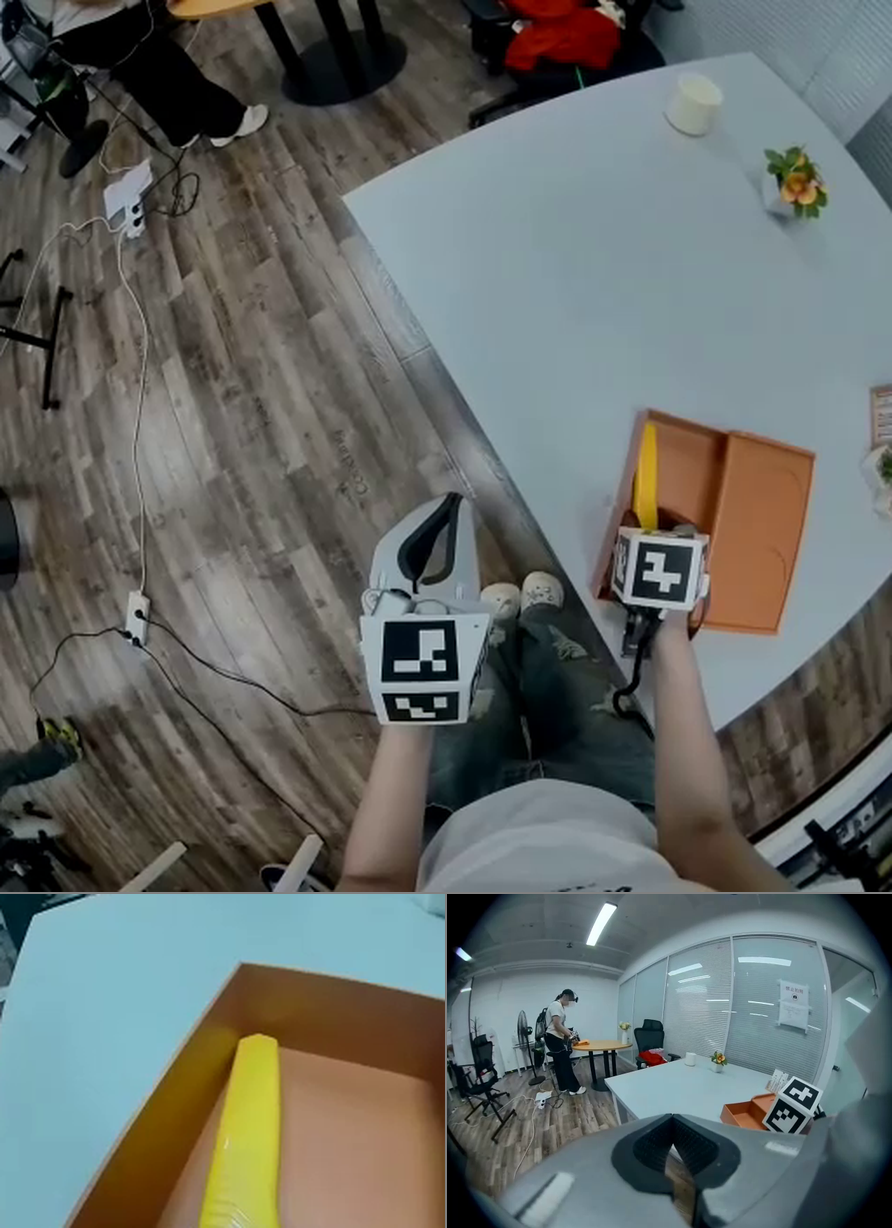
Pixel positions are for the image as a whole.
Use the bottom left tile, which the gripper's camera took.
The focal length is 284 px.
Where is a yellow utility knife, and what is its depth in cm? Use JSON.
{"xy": [240, 1183], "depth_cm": 10.9}
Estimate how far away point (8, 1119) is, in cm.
15.1
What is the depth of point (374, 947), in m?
0.273
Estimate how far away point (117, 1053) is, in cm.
18.2
